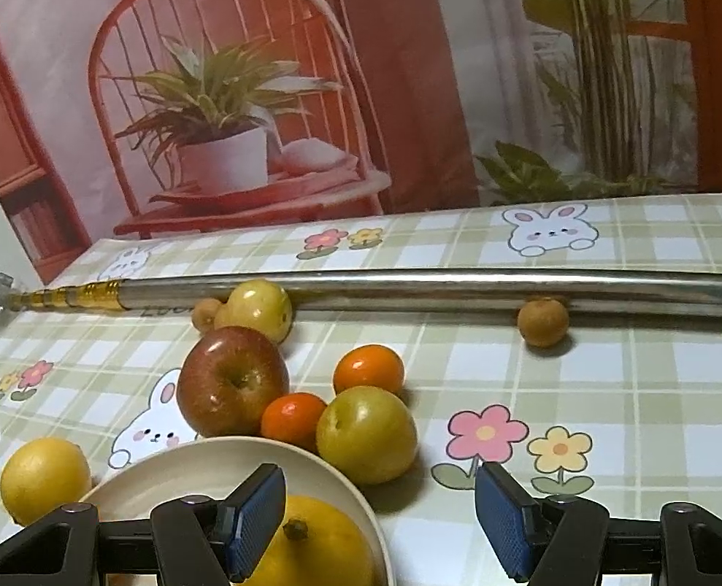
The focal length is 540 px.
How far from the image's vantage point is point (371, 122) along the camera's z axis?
2.226 ft

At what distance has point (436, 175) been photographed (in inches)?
27.58

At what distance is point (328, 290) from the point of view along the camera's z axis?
388mm

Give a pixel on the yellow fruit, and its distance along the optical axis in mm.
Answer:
(307, 563), 168 mm

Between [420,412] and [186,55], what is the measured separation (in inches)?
23.65

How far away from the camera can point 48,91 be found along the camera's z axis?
0.73 metres

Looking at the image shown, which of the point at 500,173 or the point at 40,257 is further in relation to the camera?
the point at 40,257

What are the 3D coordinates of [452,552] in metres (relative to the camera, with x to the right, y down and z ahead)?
(0.040, 0.113, 0.218)

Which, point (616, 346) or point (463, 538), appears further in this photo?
point (616, 346)

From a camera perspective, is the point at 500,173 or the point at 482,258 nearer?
the point at 482,258

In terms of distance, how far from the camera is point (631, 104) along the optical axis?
56.5 cm

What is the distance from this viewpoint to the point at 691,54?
19.91 inches

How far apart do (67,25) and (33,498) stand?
2.315 ft

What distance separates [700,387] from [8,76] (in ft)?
3.28

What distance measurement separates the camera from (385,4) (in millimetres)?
580

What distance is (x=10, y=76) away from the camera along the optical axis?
72.4 centimetres

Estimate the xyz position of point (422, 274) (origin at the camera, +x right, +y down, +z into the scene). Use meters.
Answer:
(0.040, -0.012, 0.360)

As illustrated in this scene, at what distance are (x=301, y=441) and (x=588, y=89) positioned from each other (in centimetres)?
53.1
